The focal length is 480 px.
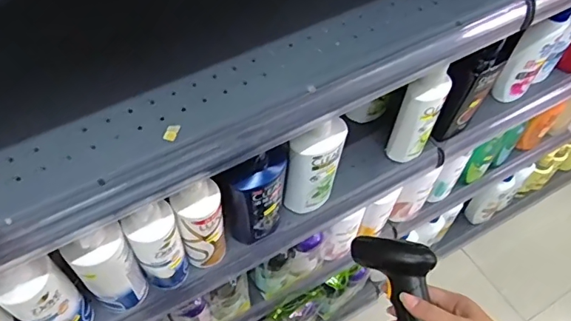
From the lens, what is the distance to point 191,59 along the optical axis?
43.32 inches

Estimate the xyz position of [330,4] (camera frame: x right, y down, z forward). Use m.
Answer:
(0.085, -0.299, 0.958)

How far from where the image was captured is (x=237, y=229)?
2.490 ft

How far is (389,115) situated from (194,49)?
0.47 meters

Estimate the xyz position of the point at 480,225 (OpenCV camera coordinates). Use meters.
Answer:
(0.635, 0.215, 1.603)

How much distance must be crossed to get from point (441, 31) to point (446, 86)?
168 millimetres

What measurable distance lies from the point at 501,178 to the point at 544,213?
760 millimetres

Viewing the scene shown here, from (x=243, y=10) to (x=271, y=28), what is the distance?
2.63 inches

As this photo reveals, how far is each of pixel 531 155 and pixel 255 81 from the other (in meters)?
1.10

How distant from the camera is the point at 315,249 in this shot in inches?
40.14

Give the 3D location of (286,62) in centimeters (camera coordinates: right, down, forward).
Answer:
(0.1, -11.0, 55.5)

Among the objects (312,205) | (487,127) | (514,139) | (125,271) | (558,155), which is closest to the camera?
(125,271)

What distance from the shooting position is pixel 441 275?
1684mm

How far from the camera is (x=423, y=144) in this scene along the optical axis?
858mm

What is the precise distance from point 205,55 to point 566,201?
5.137 feet

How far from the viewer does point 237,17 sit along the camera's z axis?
1.03 m

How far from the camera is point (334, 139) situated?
0.69 m

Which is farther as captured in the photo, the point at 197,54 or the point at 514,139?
the point at 514,139

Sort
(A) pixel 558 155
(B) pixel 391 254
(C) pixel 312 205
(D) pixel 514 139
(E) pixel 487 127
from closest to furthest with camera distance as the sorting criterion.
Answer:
1. (B) pixel 391 254
2. (C) pixel 312 205
3. (E) pixel 487 127
4. (D) pixel 514 139
5. (A) pixel 558 155

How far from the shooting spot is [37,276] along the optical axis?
1.787ft

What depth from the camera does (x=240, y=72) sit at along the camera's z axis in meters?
0.54

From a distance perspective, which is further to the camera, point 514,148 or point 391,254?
point 514,148

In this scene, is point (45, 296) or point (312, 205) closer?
point (45, 296)
